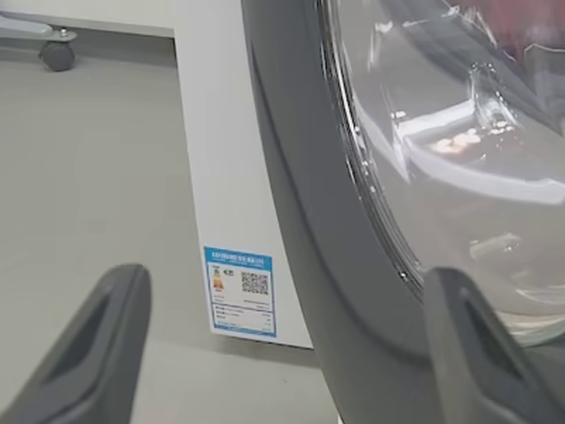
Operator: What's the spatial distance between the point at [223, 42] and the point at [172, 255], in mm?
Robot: 377 mm.
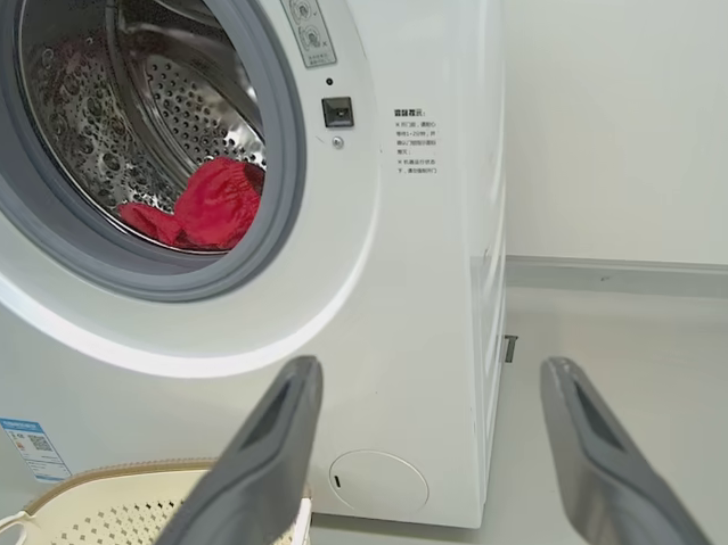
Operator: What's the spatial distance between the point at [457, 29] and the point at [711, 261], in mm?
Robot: 803 mm.
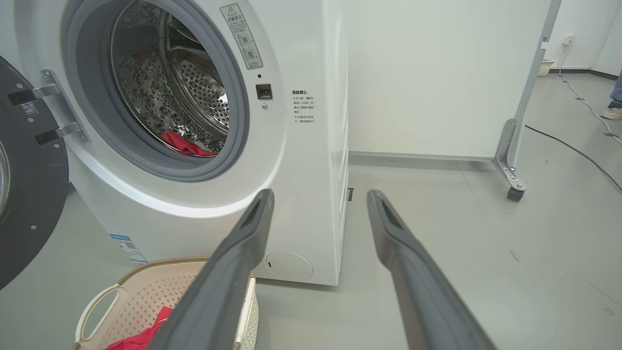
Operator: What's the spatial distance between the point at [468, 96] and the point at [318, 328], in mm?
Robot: 815 mm.
